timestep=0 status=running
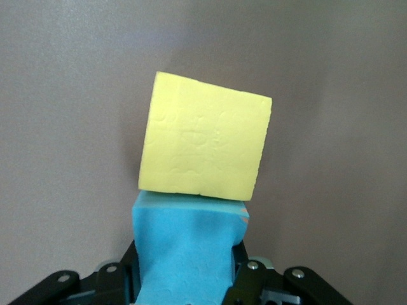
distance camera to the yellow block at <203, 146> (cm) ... 12.6
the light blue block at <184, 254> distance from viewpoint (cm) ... 12.7
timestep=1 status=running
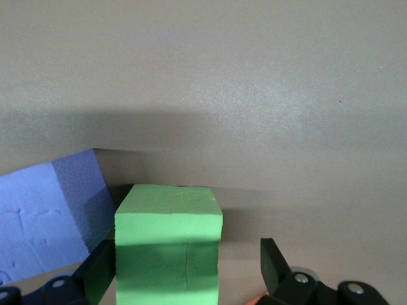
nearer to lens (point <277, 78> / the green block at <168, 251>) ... green block at <168, 251>
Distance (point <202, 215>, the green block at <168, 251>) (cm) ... 2.7
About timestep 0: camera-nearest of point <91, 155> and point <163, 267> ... point <163, 267>
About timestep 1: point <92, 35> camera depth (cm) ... 17.5
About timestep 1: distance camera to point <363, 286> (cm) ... 9.5
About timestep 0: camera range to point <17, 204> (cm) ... 17.0
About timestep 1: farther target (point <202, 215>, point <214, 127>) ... point <214, 127>
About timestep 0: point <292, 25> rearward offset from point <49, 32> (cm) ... 2.9
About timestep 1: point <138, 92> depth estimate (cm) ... 18.3
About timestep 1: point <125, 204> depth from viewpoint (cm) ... 14.4
